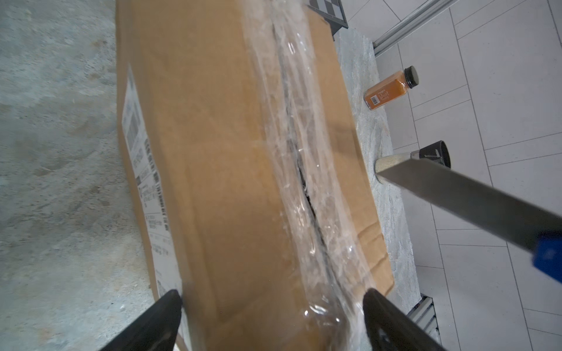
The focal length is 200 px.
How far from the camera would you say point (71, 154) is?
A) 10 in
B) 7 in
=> B) 7 in
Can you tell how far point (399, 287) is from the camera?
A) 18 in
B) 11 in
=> A) 18 in
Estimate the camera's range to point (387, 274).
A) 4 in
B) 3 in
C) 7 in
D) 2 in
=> A) 4 in
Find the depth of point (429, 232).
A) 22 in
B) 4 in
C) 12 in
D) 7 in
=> A) 22 in
